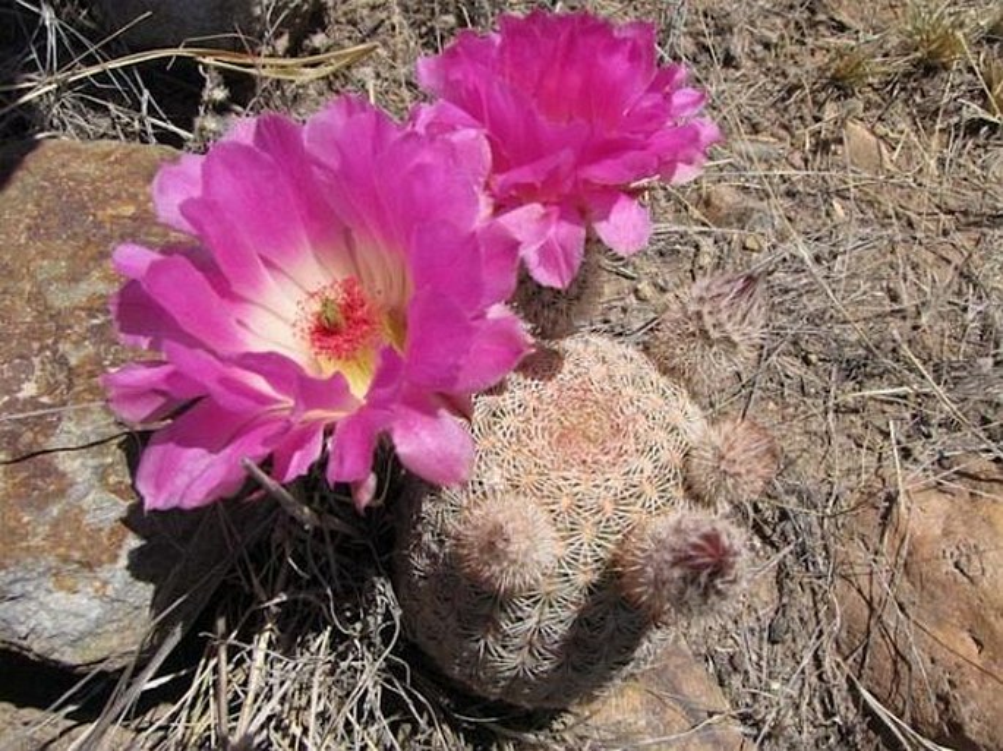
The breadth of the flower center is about twenty-two millimetres.
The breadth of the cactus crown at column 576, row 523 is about sixty-four millimetres.
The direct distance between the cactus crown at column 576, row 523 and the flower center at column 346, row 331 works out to sixty-three millimetres.
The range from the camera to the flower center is three hundred seventy millimetres.
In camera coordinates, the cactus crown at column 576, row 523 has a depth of three hundred sixty-nine millimetres.
